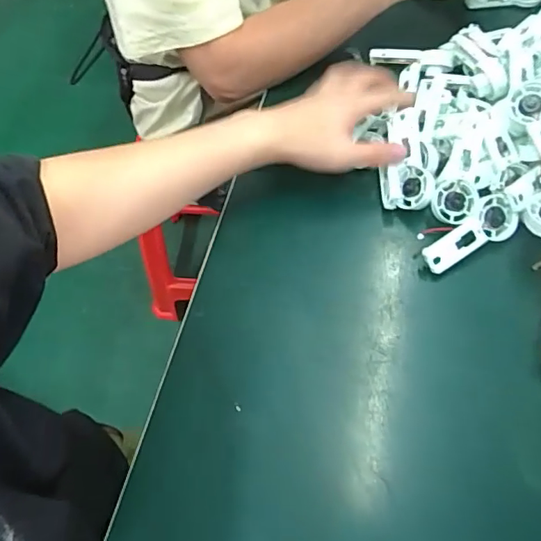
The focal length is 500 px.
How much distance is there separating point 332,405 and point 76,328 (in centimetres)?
111.3

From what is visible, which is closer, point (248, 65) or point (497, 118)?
point (497, 118)

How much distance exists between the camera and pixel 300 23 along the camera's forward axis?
1.815 feet

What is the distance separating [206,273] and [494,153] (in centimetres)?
28.8

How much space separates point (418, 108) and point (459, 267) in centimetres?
15.5

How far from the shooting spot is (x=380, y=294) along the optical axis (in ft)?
1.447

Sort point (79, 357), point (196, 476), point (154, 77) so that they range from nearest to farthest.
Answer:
point (196, 476) < point (154, 77) < point (79, 357)

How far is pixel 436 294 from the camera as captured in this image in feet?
1.452

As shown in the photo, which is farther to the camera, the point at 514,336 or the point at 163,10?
the point at 163,10

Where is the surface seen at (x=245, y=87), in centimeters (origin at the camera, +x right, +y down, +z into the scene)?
(-2.8, -20.9, 57.5)

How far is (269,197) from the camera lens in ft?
1.697

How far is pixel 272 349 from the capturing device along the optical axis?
1.367 feet

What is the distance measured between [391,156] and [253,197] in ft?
0.466

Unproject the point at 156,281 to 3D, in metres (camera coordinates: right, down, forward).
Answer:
(-0.273, 0.026, 1.199)

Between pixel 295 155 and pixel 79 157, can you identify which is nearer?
pixel 79 157

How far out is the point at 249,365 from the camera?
0.406 meters

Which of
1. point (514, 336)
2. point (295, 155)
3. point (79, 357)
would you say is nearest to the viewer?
point (514, 336)

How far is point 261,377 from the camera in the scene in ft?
1.315

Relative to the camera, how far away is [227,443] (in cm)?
38.2

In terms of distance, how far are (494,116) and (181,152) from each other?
0.283 meters

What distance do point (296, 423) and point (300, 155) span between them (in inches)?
9.22

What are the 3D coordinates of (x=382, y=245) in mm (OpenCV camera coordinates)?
(105, -24, 470)

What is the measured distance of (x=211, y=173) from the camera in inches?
17.63
